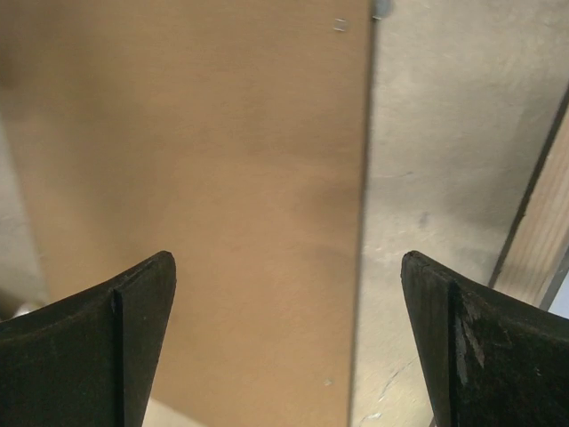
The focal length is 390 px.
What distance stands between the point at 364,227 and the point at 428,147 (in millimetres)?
48

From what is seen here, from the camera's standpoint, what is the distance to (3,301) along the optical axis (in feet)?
1.450

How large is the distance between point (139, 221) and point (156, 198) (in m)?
0.028

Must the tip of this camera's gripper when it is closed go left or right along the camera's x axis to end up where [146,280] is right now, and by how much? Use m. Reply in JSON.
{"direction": "left", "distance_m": 0.044}

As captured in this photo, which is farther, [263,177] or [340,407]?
[340,407]

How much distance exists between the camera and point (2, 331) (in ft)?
0.245

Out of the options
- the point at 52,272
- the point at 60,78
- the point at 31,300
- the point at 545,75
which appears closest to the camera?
the point at 545,75

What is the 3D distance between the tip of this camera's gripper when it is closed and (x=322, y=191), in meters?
0.050

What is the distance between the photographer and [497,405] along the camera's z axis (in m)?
0.080

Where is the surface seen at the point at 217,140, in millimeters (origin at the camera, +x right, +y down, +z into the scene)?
(-36, -39, 209)

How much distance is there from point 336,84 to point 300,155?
37 mm

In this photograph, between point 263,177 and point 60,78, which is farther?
point 60,78

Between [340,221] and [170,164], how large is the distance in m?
0.111

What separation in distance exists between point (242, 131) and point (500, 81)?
117 millimetres

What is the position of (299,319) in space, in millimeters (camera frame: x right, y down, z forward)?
(9, 61, 222)

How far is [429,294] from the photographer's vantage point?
119mm

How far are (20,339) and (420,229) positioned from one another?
0.150 metres

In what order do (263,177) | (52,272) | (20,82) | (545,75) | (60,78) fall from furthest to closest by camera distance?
(52,272) → (20,82) → (60,78) → (263,177) → (545,75)

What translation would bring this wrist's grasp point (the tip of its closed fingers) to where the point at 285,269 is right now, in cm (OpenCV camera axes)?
(-0.1, 1.3, 6.5)

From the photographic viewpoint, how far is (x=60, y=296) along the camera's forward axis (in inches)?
14.43

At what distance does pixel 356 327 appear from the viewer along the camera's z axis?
20.7 cm

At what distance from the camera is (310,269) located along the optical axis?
20.6 centimetres

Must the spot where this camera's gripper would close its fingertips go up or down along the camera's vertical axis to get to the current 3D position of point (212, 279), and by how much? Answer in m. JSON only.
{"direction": "down", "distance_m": 0.025}

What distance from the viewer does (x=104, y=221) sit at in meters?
0.288

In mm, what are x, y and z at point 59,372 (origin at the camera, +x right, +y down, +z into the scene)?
(-44, 31, 75)

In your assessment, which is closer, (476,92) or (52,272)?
(476,92)

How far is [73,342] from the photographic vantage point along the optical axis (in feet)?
0.264
